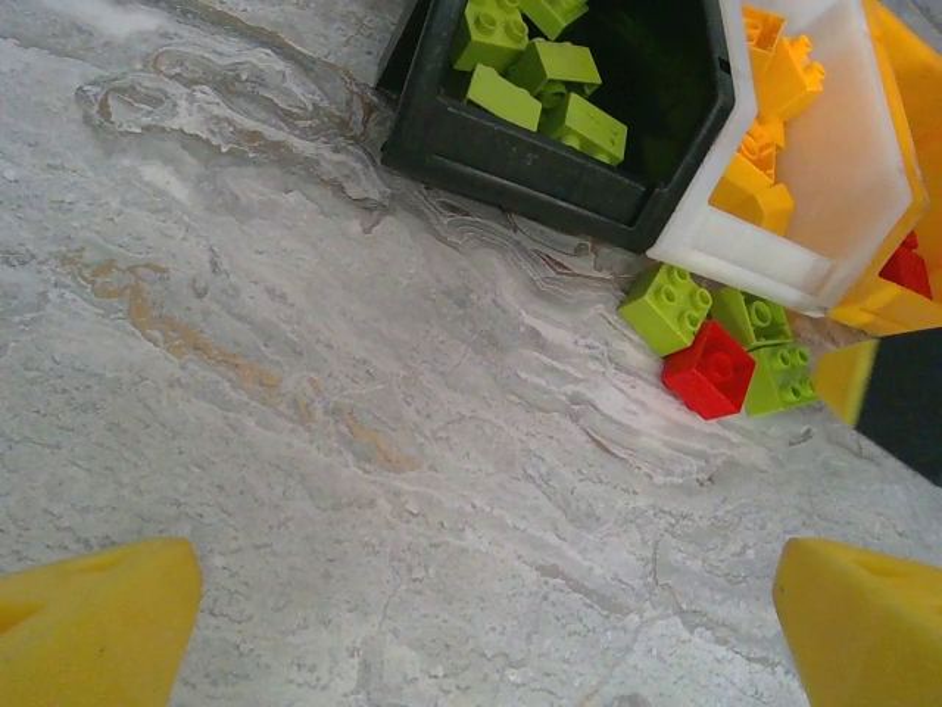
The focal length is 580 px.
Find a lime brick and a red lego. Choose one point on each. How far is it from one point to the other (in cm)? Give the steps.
Lime brick: pixel (666, 308), depth ~ 25.5 cm
Red lego: pixel (708, 374), depth ~ 25.1 cm
Gap in the image plane ~ 3.4 cm
Depth gap = 25.5 - 25.1 = 0.4 cm
Total distance = sqrt(gap in the image plane**2 + depth gap**2) = sqrt(3.4**2 + 0.4**2) = 3.4 cm
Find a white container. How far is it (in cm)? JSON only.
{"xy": [842, 168], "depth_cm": 29.5}
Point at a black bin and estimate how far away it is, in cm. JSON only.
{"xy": [658, 50], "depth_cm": 25.3}
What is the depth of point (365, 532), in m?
0.186
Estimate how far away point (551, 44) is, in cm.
24.9
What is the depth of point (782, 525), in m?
0.280
